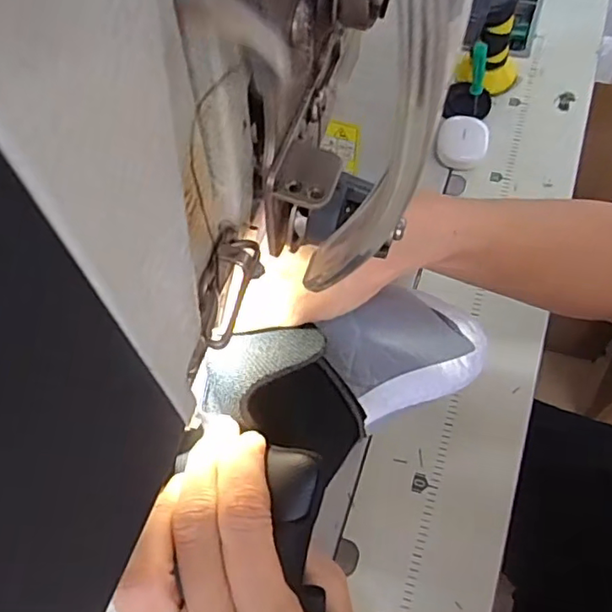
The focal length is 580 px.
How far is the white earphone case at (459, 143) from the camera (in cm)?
55.1
